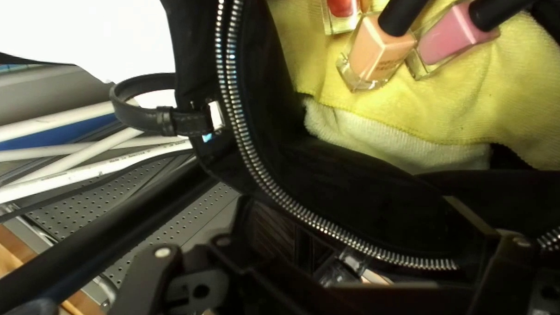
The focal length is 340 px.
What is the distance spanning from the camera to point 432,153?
0.237 meters

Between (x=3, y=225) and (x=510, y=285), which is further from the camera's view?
(x=3, y=225)

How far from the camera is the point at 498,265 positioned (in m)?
0.095

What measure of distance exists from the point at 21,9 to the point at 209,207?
70.5 cm

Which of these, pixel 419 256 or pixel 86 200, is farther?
pixel 86 200

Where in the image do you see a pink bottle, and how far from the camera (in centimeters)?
[452,36], 18.2 centimeters

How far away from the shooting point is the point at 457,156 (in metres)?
0.234

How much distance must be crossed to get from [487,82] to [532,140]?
44 mm

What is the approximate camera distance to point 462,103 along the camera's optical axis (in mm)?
215

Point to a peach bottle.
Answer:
[378, 52]

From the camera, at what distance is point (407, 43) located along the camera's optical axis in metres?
0.193

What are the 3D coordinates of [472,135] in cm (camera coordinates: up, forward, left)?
(1.4, 22.4, -12.7)

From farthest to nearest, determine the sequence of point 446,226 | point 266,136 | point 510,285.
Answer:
1. point 266,136
2. point 446,226
3. point 510,285

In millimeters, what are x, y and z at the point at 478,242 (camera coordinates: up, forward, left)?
(-32, 127, -75)

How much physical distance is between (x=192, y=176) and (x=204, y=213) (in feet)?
2.729

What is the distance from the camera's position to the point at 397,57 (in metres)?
0.201

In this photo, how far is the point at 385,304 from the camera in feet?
0.290

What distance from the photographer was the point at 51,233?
0.834 meters

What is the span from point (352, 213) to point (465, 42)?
0.108 metres
